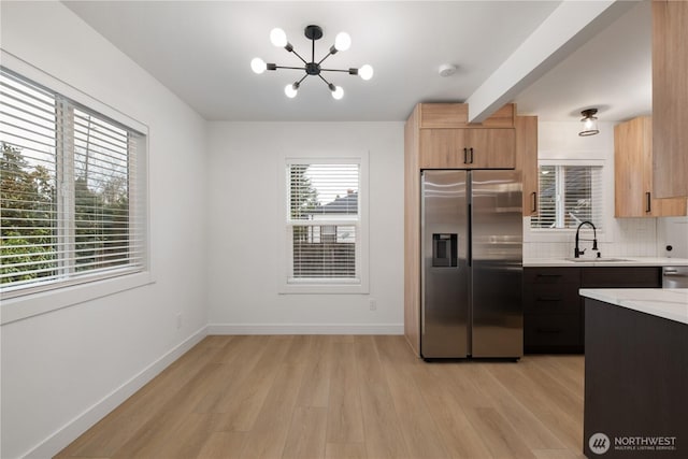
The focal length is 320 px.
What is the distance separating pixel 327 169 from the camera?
12.4ft

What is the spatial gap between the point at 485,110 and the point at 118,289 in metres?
3.21

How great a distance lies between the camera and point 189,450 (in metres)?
1.78

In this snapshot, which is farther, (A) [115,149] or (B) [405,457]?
(A) [115,149]

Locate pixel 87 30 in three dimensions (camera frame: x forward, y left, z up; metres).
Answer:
(1.99, 1.61, 1.25)

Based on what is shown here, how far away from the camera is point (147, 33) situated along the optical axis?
2061mm

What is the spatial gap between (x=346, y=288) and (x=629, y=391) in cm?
261

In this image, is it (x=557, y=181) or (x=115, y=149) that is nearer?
(x=115, y=149)

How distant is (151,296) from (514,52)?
3.39 m

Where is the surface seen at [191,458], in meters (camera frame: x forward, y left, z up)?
(1.72, 0.83, -1.25)

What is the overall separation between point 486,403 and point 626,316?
1.19m

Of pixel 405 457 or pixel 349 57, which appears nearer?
pixel 405 457

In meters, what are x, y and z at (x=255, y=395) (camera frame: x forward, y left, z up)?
(2.39, 0.67, -1.25)

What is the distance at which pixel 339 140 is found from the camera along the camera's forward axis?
3734 millimetres

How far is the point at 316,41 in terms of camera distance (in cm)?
214

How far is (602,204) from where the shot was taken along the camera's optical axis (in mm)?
3684

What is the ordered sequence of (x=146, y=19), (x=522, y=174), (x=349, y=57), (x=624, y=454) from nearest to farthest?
(x=624, y=454)
(x=146, y=19)
(x=349, y=57)
(x=522, y=174)

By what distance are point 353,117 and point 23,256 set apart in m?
2.99

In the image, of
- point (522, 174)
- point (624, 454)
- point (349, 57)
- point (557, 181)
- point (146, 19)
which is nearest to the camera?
point (624, 454)

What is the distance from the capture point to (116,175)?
2.37 m

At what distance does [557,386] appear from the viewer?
8.29ft

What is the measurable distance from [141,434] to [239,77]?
2.65 meters

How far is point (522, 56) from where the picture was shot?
2158 mm
